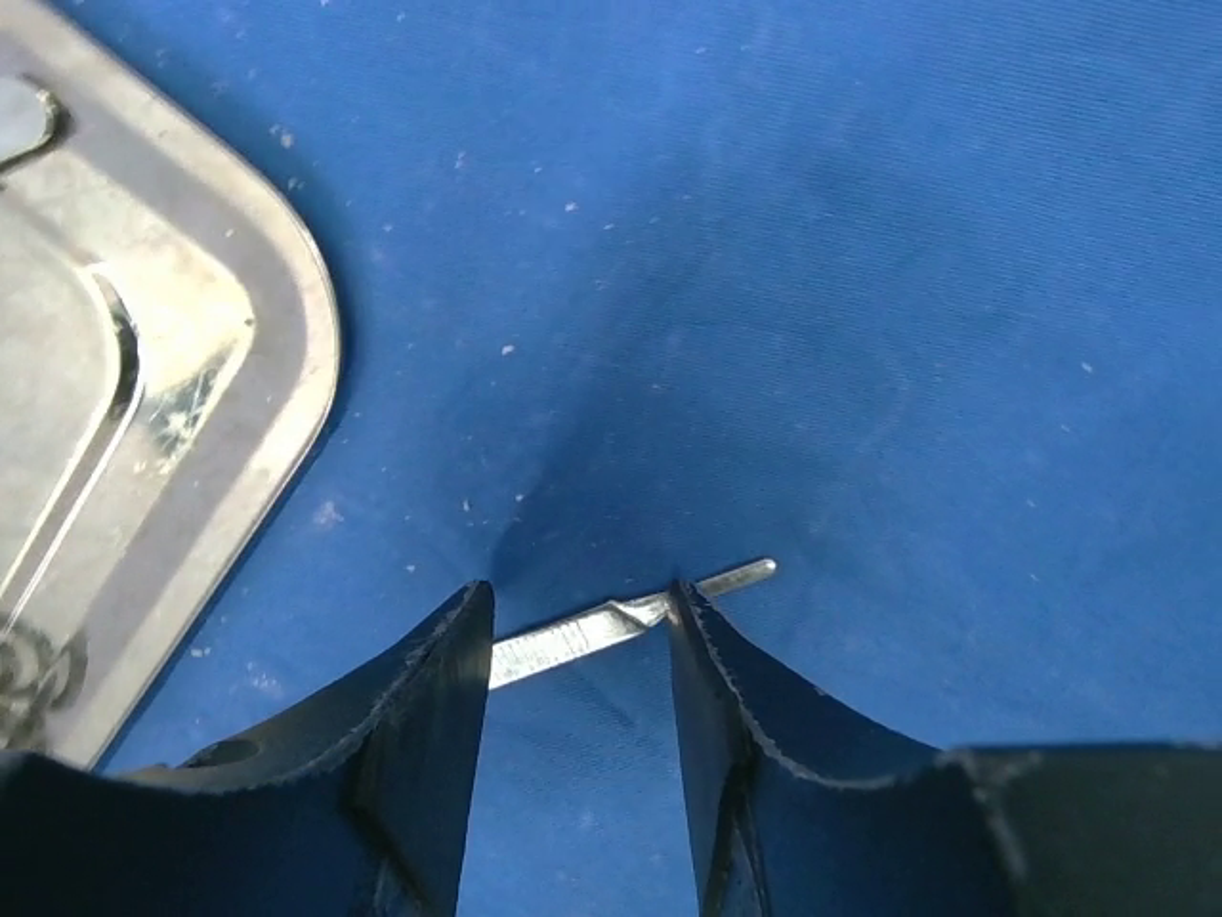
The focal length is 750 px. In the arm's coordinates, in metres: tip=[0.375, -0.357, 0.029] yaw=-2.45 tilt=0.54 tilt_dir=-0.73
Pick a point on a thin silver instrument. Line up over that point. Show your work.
Thin silver instrument: pixel (613, 621)
Spot straight below the gripper: (585, 575)
Gap right in the image ≈ 0.006 m
Gap up in the image ≈ -0.010 m
Image right, in the arm's axes = (cos(yaw), sin(yaw)) = (cos(-2.45), sin(-2.45)) = (-0.770, -0.638)
Image up, in the arm's axes = (-sin(yaw), cos(yaw)) = (0.638, -0.770)
Move = gap right * image right + gap up * image up = 0.006 * (-0.770, -0.638) + (-0.010) * (0.638, -0.770) = (-0.011, 0.004) m
Target = tip + move = (0.375, -0.357) + (-0.011, 0.004) = (0.364, -0.353) m
Distance to move = sqrt((-0.011)^2 + 0.004^2) = 0.012 m
Lined up already (within 0.02 m)? 0.012 < 0.02, so yes
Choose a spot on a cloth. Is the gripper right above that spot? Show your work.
Cloth: pixel (833, 287)
Spot straight below the gripper: (585, 575)
Gap right in the image ≈ 0.045 m
Gap up in the image ≈ 0.059 m
Image right, in the arm's axes = (cos(yaw), sin(yaw)) = (cos(-2.45), sin(-2.45)) = (-0.770, -0.638)
Image up, in the arm's axes = (-sin(yaw), cos(yaw)) = (0.638, -0.770)
Move = gap right * image right + gap up * image up = 0.045 * (-0.770, -0.638) + 0.059 * (0.638, -0.770) = (0.003, -0.074) m
Target = tip + move = (0.375, -0.357) + (0.003, -0.074) = (0.378, -0.431) m
Distance to move = sqrt(0.003^2 + (-0.074)^2) = 0.074 m
Lined up (within 0.02 m)? 0.074 >= 0.02, so no
